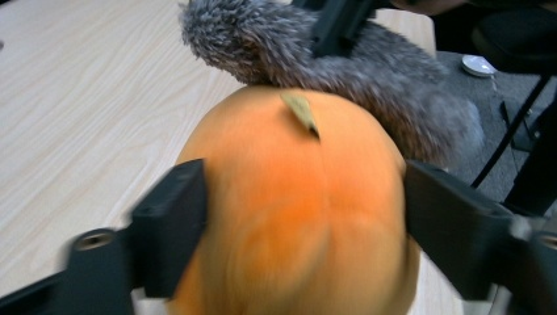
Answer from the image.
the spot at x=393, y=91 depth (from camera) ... 11.7 cm.
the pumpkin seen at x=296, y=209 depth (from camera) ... 7.8 cm.
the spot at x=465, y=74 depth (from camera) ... 138.2 cm.
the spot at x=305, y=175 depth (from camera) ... 8.1 cm.
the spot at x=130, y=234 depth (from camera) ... 6.3 cm.
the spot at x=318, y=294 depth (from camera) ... 7.5 cm.
